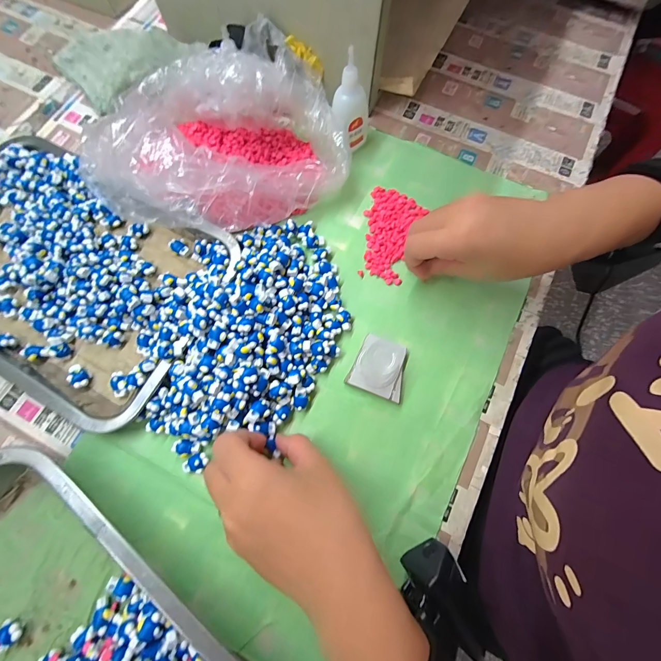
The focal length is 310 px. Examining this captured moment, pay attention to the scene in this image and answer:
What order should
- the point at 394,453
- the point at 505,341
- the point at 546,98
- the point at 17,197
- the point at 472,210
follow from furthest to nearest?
the point at 546,98, the point at 17,197, the point at 505,341, the point at 394,453, the point at 472,210

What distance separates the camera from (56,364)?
0.288 metres

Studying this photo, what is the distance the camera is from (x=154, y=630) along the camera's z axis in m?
0.205

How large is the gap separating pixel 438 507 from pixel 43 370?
0.366m

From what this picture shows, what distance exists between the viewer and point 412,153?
35.4 cm

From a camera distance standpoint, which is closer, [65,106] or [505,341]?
[505,341]

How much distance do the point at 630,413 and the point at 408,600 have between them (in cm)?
18.3

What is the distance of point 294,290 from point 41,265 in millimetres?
236

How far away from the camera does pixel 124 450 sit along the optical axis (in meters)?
0.268

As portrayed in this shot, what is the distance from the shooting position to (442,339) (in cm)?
29.2

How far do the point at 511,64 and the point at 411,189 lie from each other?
22.9 centimetres

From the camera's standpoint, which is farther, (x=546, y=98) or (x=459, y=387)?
(x=546, y=98)

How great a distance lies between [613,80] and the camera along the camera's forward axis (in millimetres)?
374

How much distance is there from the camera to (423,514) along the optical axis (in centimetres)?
25.1

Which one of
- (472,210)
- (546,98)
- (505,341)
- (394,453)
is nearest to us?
(472,210)

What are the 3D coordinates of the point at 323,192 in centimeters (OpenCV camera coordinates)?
(-0.8, -14.0, 31.5)

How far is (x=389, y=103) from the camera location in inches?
14.84

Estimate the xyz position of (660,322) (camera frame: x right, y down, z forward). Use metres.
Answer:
(0.181, -0.004, 0.170)

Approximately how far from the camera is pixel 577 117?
0.361m

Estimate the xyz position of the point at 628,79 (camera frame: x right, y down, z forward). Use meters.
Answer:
(0.653, -0.549, 0.681)

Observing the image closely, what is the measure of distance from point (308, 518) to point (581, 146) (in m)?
0.468

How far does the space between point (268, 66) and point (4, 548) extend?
0.463 metres
